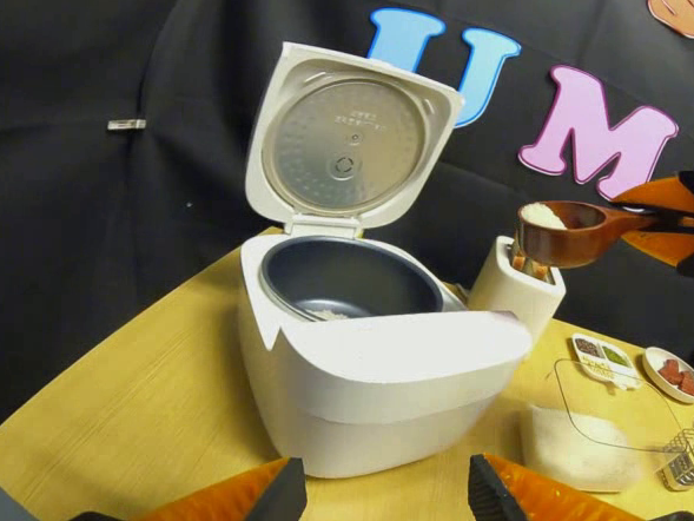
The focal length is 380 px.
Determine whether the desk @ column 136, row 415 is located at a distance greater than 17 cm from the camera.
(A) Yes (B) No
A
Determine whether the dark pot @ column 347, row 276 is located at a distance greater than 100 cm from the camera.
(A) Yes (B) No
B
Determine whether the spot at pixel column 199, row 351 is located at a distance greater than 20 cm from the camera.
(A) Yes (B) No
A
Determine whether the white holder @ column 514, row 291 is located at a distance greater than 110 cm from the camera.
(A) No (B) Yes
A
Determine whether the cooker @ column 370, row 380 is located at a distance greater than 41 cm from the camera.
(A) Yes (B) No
B
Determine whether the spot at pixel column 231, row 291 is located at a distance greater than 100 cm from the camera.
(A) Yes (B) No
B
